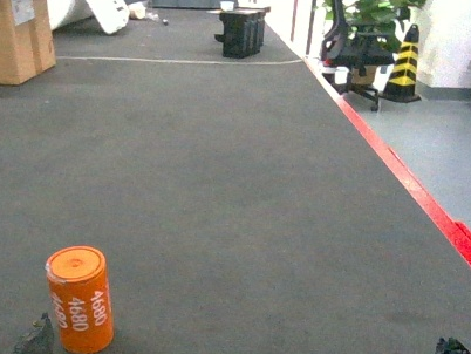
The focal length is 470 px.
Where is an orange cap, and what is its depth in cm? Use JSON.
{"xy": [80, 301], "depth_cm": 35.7}
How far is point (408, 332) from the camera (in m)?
0.42
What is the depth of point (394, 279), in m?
0.49
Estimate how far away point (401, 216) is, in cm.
61.8
